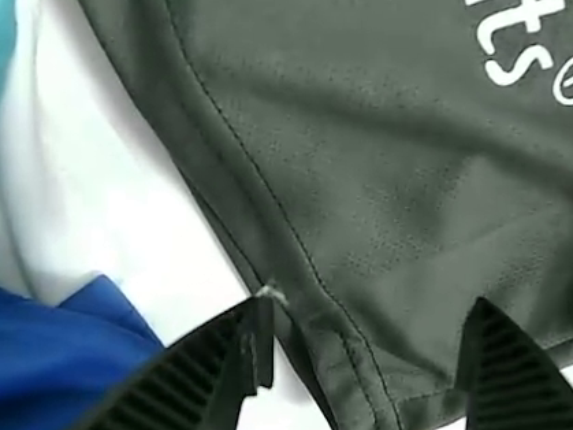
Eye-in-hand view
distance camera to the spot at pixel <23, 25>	0.123 meters
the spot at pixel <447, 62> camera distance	0.133 meters
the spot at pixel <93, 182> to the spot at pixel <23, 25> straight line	0.038 meters
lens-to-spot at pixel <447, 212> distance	0.155 meters
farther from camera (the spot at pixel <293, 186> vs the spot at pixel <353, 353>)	The spot at pixel <353, 353>
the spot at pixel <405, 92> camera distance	0.133 meters
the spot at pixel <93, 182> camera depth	0.147 meters
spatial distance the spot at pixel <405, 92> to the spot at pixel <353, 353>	0.074 meters
